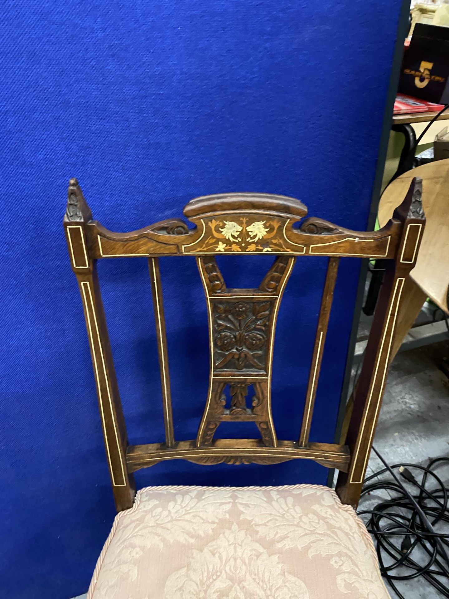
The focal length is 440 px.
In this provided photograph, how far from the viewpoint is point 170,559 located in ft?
2.39

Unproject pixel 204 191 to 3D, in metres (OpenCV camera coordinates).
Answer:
(-0.03, -0.19, 0.75)

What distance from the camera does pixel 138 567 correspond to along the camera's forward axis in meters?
0.72

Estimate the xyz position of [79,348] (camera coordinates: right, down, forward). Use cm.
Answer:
(-28, 10, 85)

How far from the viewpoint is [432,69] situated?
1.12 meters

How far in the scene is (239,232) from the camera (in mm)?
604

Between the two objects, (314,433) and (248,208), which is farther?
(314,433)

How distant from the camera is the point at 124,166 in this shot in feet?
2.29

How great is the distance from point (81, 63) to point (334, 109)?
39 centimetres

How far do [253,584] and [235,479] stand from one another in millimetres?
464

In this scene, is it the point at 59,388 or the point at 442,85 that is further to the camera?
the point at 442,85

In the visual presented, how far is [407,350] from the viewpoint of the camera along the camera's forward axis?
1.95 metres

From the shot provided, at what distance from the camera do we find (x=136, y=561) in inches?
28.5

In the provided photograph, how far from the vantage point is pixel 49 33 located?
601mm

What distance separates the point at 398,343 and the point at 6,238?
896 millimetres

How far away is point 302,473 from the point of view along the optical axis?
1.16 m

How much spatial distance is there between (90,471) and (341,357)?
2.09 ft

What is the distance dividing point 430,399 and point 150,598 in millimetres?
1405

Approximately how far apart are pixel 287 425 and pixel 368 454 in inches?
13.0

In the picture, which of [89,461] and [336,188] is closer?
[336,188]

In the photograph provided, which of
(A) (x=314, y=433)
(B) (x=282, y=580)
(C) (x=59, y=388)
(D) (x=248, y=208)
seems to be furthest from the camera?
(A) (x=314, y=433)

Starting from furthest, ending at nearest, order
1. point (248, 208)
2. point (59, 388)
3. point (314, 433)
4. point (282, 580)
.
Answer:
point (314, 433) → point (59, 388) → point (282, 580) → point (248, 208)

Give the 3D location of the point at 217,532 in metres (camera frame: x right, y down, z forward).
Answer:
(-0.01, 0.41, 0.77)
